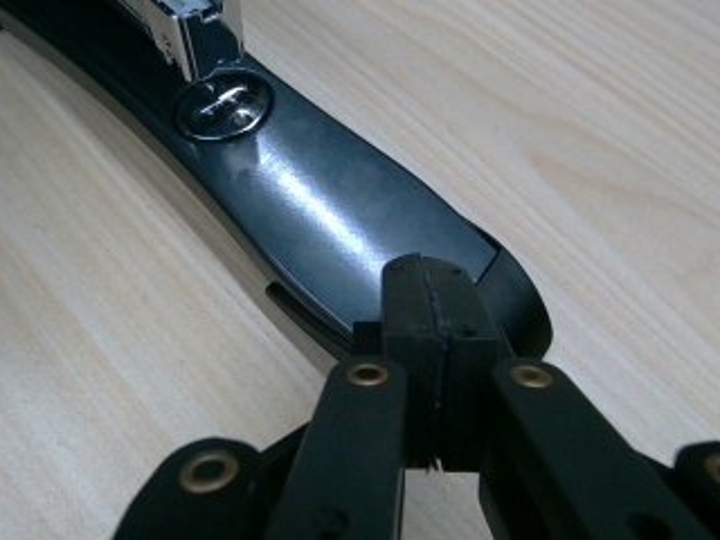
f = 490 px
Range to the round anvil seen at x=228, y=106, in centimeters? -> 13.6 centimeters
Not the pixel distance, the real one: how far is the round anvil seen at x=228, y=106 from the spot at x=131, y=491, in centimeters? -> 9.8 centimeters
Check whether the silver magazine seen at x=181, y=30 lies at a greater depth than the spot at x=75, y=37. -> No
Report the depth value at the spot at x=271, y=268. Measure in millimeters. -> 121 millimeters
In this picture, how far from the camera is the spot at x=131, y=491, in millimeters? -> 107 millimeters
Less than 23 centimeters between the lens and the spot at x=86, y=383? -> Yes
